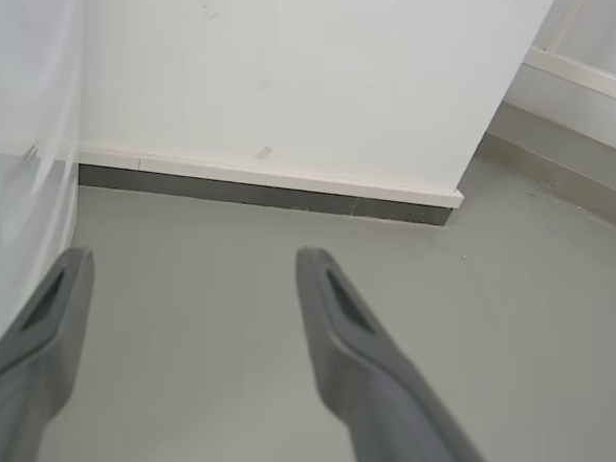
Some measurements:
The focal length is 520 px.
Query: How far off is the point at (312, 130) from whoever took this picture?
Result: 88.3 cm
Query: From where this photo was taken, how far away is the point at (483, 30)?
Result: 84.9 cm
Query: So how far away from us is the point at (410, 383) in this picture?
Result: 8.2 cm
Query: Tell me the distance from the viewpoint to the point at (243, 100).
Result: 82.6 cm
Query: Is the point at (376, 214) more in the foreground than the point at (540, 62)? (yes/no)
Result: yes
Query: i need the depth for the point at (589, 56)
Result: 142.9 cm
